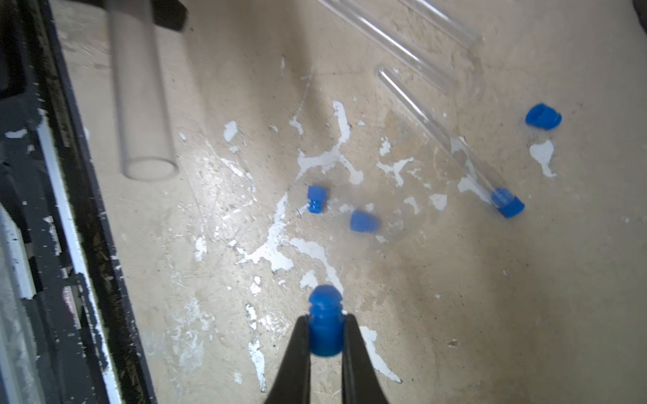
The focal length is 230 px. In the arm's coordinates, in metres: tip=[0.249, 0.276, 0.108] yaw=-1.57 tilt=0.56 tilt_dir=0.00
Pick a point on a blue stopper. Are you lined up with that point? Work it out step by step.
Blue stopper: pixel (327, 318)
Spot straight below the gripper: (323, 330)
Gap right in the image ≈ 0.001 m
Gap up in the image ≈ 0.008 m
Image right, in the arm's axes = (cos(yaw), sin(yaw)) = (cos(-1.57), sin(-1.57)) = (0.001, -1.000)
Image up, in the arm's axes = (-sin(yaw), cos(yaw)) = (1.000, 0.001)
Move = gap right · image right + gap up · image up = 0.001 · (0.001, -1.000) + 0.008 · (1.000, 0.001) = (0.008, -0.001) m
New position = tip + move = (0.249, 0.276) + (0.008, -0.001) = (0.257, 0.275) m
Length of the move = √(0.008² + (-0.001)²) = 0.008 m
Lined up (within 0.02 m)? 0.008 < 0.02, so yes
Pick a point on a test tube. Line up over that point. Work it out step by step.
Test tube: pixel (493, 190)
Spot straight below the gripper: (323, 330)
Gap right in the image ≈ 0.143 m
Gap up in the image ≈ 0.070 m
Image right, in the arm's axes = (cos(yaw), sin(yaw)) = (cos(-1.57), sin(-1.57)) = (0.001, -1.000)
Image up, in the arm's axes = (-sin(yaw), cos(yaw)) = (1.000, 0.001)
Move = gap right · image right + gap up · image up = 0.143 · (0.001, -1.000) + 0.070 · (1.000, 0.001) = (0.070, -0.143) m
New position = tip + move = (0.249, 0.276) + (0.070, -0.143) = (0.319, 0.133) m
Length of the move = √(0.070² + (-0.143)²) = 0.159 m
Lined up before moving (within 0.02 m)? 0.159 ≥ 0.02, so no
